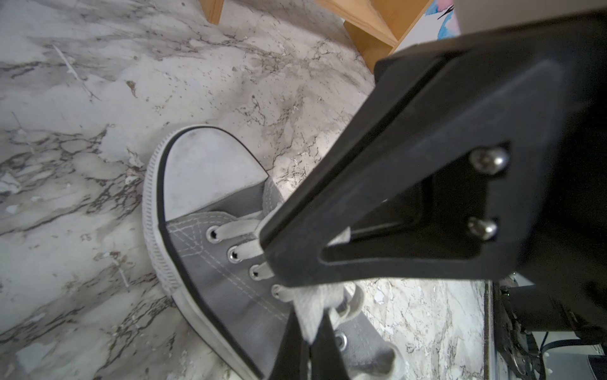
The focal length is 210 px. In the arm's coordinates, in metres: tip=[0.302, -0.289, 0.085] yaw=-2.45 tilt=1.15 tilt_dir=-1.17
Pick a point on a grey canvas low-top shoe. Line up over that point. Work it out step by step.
Grey canvas low-top shoe: pixel (216, 283)
Spot straight below the gripper: (250, 326)
Error right in the image ~ -0.033 m
Error up in the image ~ 0.016 m
Image right, in the arm's axes = (cos(yaw), sin(yaw)) = (cos(-2.45), sin(-2.45)) = (-0.770, -0.638)
Image up, in the arm's axes = (-sin(yaw), cos(yaw)) = (0.638, -0.770)
Move = error right * image right + error up * image up = -0.033 * (-0.770, -0.638) + 0.016 * (0.638, -0.770) = (0.036, 0.009) m
Target = tip + move = (0.302, -0.289) + (0.036, 0.009) = (0.338, -0.280) m
Length of the move = sqrt(0.036**2 + 0.009**2) = 0.037 m
Lined up already (within 0.02 m)? 0.037 >= 0.02, so no
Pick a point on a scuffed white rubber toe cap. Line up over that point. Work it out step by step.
Scuffed white rubber toe cap: pixel (207, 171)
Spot straight below the gripper: (250, 326)
Error right in the image ~ -0.055 m
Error up in the image ~ 0.070 m
Image right, in the arm's axes = (cos(yaw), sin(yaw)) = (cos(-2.45), sin(-2.45)) = (-0.770, -0.638)
Image up, in the arm's axes = (-sin(yaw), cos(yaw)) = (0.638, -0.770)
Move = error right * image right + error up * image up = -0.055 * (-0.770, -0.638) + 0.070 * (0.638, -0.770) = (0.087, -0.019) m
Target = tip + move = (0.302, -0.289) + (0.087, -0.019) = (0.389, -0.308) m
Length of the move = sqrt(0.087**2 + (-0.019)**2) = 0.089 m
Lined up already (within 0.02 m)? 0.089 >= 0.02, so no
